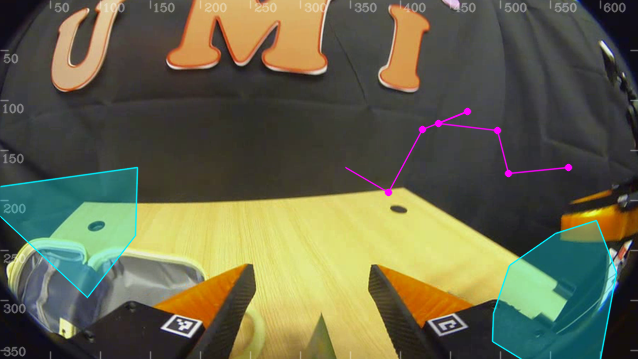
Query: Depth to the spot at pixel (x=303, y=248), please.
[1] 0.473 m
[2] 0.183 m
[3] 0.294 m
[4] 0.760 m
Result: [1] 0.473 m
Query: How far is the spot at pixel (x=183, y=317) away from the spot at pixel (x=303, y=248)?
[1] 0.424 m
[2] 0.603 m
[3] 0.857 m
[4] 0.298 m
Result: [1] 0.424 m
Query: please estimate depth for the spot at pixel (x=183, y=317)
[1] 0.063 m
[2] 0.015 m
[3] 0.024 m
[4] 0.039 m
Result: [1] 0.063 m
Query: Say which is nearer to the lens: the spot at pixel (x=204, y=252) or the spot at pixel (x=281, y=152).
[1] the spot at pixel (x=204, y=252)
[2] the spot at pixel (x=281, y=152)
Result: [1] the spot at pixel (x=204, y=252)
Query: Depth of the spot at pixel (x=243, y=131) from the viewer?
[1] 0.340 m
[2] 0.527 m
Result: [2] 0.527 m
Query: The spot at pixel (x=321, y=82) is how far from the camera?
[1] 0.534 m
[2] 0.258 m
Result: [1] 0.534 m
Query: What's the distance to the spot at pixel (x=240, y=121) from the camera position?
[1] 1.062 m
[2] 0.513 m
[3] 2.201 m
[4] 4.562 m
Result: [2] 0.513 m
